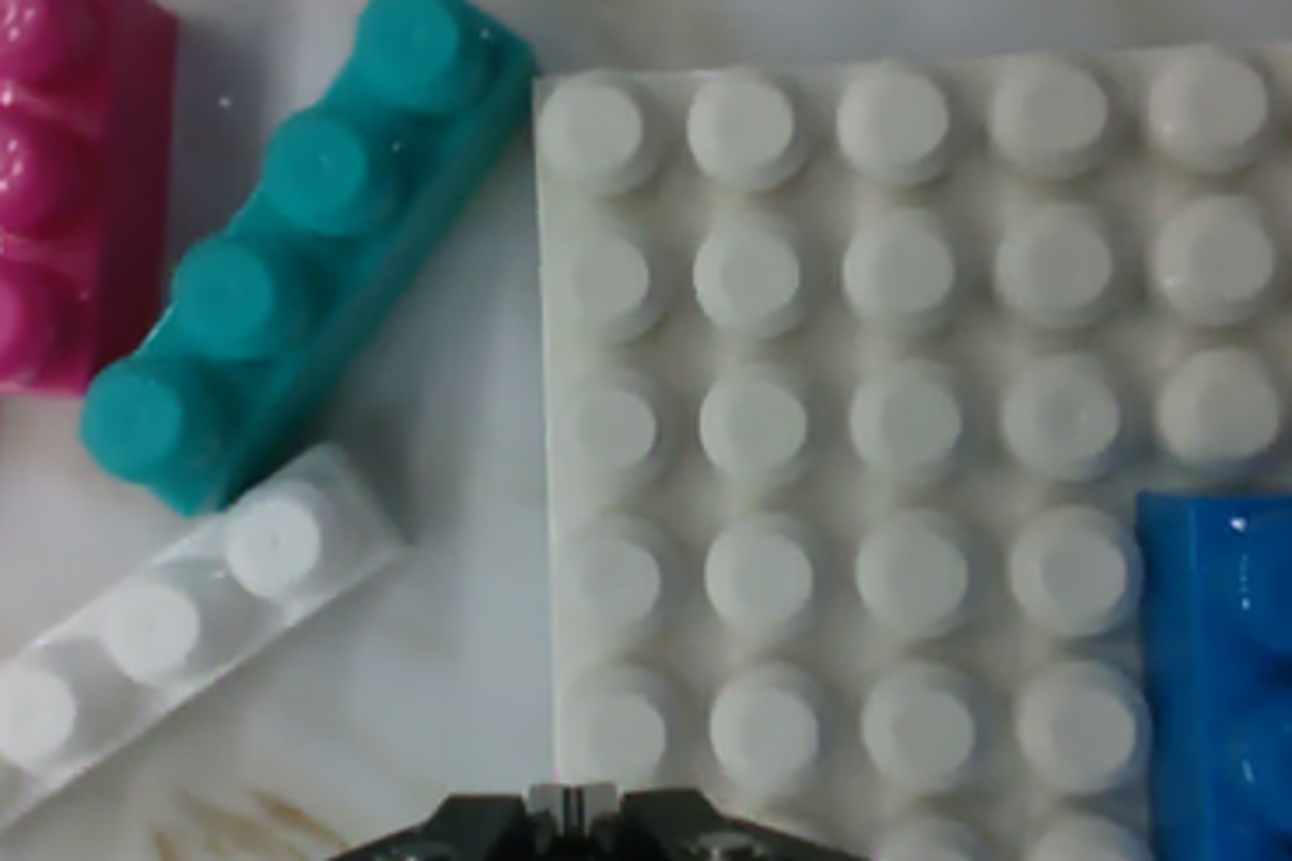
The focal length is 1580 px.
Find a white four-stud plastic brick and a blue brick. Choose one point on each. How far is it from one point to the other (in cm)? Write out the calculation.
White four-stud plastic brick: at (292, 547), depth: about 33.9 cm
Blue brick: at (1258, 561), depth: about 29.1 cm
Gap in the image plane: about 18.7 cm
Depth gap = 33.9 - 29.1 = 4.8 cm
Total distance = sqrt(gap in the image plane^2 + depth gap^2) = sqrt(18.7^2 + 4.8^2) = 19.3 cm
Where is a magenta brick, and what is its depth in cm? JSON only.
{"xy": [57, 145], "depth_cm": 33.2}
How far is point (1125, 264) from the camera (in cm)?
33.2
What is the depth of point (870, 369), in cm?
33.8
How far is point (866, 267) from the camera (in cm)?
33.2
